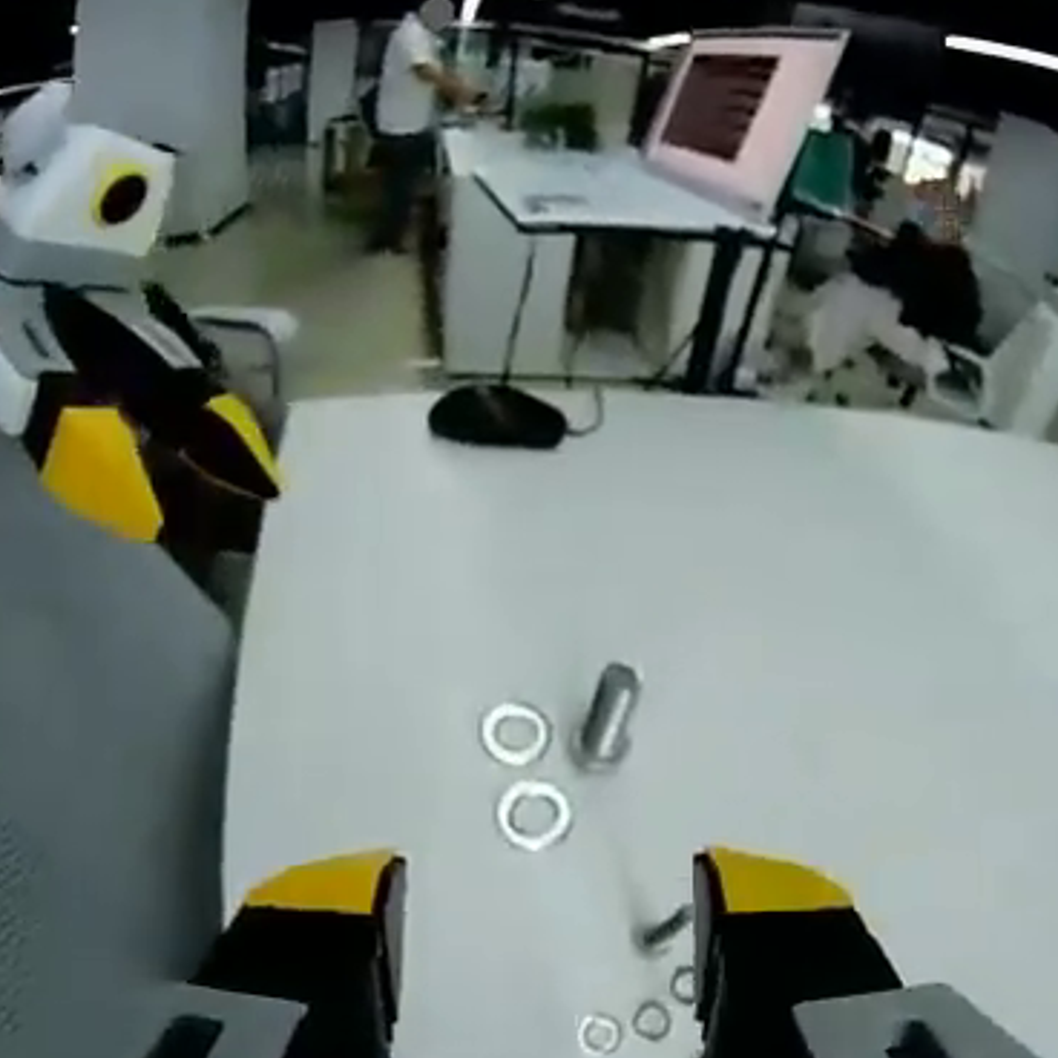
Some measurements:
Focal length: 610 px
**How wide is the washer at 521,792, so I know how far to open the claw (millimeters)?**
34

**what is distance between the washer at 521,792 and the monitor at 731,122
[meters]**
0.701

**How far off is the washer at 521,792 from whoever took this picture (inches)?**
11.1

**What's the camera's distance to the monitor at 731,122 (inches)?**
19.8

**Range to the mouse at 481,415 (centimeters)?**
47.0

